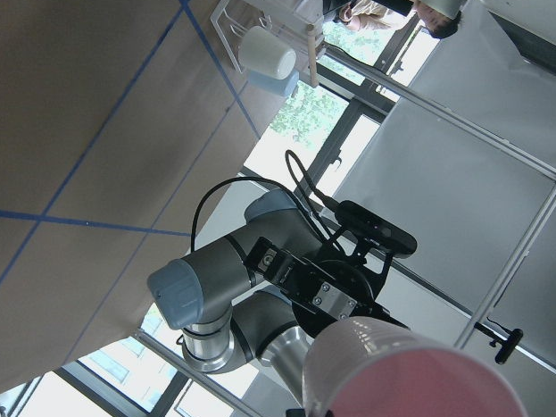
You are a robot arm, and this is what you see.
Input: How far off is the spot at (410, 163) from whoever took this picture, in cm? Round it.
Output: Somewhere near 266 centimetres.
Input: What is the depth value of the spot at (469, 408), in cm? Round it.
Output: Approximately 19 centimetres.
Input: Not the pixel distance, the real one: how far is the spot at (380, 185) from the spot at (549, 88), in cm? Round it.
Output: ~129 centimetres
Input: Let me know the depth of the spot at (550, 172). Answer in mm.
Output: I'd say 1309 millimetres.
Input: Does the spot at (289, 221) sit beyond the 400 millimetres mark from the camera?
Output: Yep
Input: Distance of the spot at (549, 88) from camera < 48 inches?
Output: Nope
